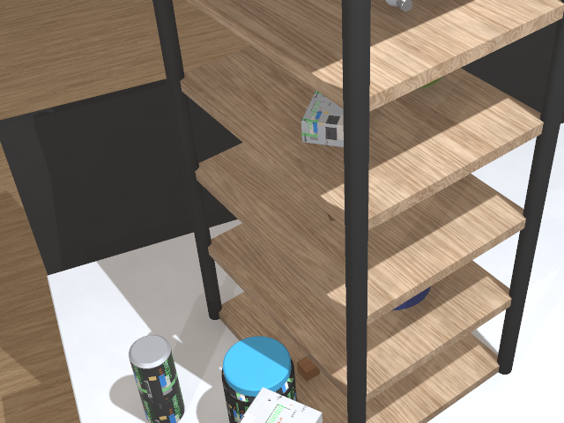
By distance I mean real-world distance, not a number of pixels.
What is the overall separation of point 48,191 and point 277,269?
0.525m

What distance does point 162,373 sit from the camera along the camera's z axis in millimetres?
1029

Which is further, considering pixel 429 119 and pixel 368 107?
pixel 429 119

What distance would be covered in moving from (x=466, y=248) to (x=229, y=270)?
1.099 ft

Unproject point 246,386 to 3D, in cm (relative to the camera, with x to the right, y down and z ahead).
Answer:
(-4.1, 20.3, 96.3)

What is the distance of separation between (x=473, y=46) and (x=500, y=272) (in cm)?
62.3

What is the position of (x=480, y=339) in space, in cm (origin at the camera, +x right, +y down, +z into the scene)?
(28.3, 18.3, 118.0)

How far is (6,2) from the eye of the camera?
3.585 meters

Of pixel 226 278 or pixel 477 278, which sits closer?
pixel 477 278

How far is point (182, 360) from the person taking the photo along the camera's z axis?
1184 millimetres

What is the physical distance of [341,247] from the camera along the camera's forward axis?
3.058 ft

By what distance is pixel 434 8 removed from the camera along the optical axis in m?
0.779

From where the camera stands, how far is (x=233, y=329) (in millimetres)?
1207

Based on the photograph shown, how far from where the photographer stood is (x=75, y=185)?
1439 mm

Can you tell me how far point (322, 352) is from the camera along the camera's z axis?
991 millimetres

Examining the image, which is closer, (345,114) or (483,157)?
(345,114)

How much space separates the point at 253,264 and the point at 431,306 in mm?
242

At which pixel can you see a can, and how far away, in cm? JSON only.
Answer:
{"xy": [157, 379], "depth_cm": 103.1}
